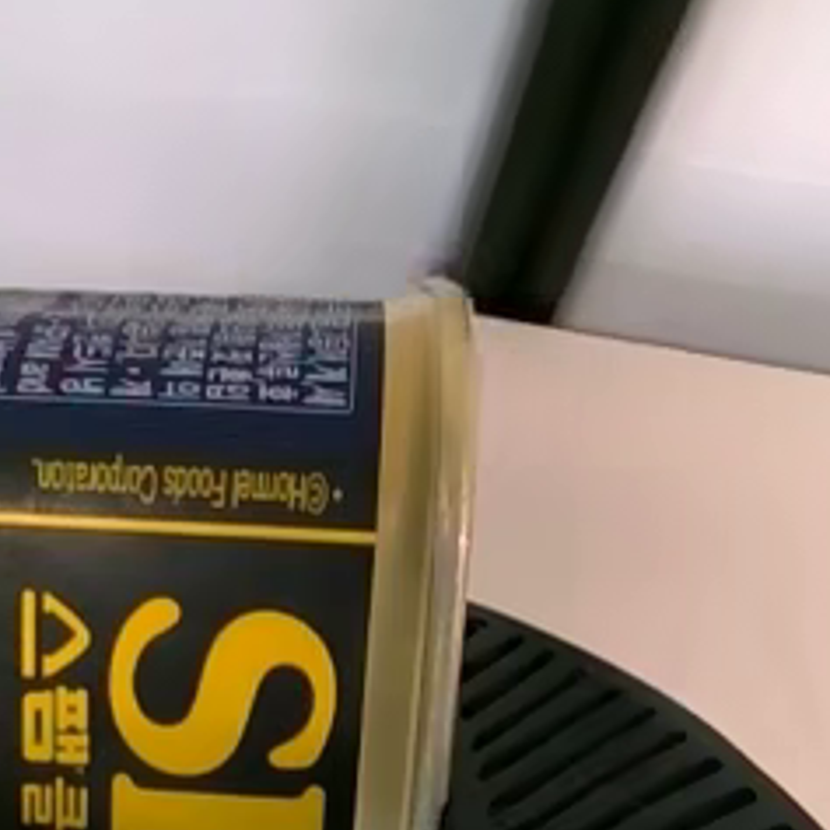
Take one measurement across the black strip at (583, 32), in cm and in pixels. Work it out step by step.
True size ≈ 3.9 cm
Endpoints: (535, 12), (664, 67)
Size in pixels = sqrt((664 - 535)^2 + (67 - 12)^2) = 140 px
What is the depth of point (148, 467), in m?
0.096
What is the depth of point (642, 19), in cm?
35.3
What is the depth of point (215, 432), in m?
0.097
